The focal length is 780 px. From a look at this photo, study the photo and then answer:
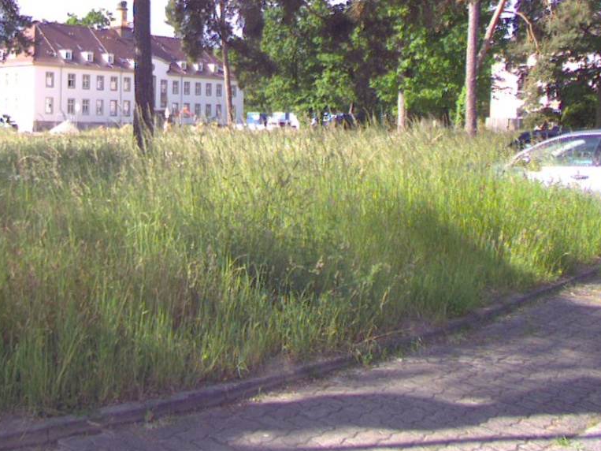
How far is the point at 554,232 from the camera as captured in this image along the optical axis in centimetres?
855

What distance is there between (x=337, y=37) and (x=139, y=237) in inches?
478

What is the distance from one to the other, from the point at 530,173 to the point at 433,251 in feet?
7.84

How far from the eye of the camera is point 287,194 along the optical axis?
6103 millimetres

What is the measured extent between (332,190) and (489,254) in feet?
4.55

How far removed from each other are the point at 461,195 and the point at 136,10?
10655mm

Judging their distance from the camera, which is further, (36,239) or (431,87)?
(431,87)

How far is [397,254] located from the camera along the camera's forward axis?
21.6 ft

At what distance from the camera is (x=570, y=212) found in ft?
30.8

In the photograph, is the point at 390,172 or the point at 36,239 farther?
the point at 390,172

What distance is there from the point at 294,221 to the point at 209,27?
10.6 metres

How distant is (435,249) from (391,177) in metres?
1.11

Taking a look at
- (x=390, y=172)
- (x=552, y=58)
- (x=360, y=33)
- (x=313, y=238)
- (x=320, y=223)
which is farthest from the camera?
(x=552, y=58)

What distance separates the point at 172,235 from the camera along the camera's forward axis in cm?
509

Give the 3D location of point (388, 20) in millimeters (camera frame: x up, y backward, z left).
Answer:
(3785, -15403, -1657)

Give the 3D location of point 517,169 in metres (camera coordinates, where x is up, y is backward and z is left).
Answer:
(0.60, -8.88, -2.21)

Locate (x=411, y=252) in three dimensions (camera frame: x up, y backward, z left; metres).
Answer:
(-0.19, -6.60, -0.84)

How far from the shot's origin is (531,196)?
28.0 ft

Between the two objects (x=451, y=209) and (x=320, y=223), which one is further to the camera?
(x=451, y=209)

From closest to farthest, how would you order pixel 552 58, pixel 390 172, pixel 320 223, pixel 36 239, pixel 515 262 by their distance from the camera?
pixel 36 239
pixel 320 223
pixel 515 262
pixel 390 172
pixel 552 58

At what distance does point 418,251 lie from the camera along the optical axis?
22.1 feet

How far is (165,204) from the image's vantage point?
5207mm

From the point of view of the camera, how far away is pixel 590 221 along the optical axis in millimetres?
9284
